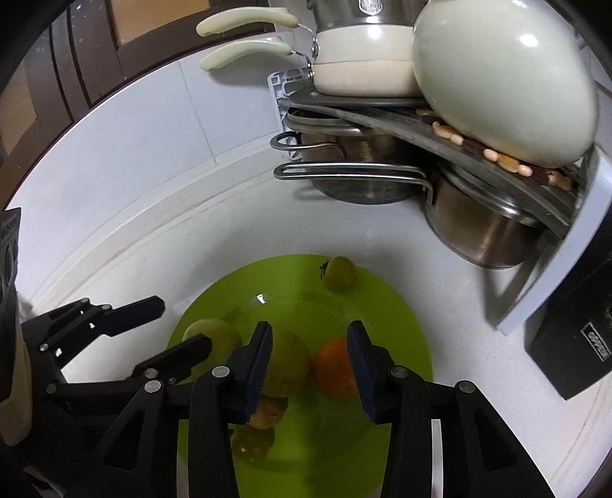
<question>In a depth map from this camera where larger values mean farther, would the green fruit at (339, 274) have a smaller value than the small orange at (332, 369)?</question>
<answer>no</answer>
<question>Pulled directly away from the camera, would the green fruit at (339, 274) lead the way ahead of the small orange at (332, 369)?</question>
<answer>yes</answer>
<question>Picture a shutter sliding up over the image from the bottom. Which gets covered first: the green fruit at (339, 274) or the small orange at (332, 369)?</question>
<answer>the small orange</answer>
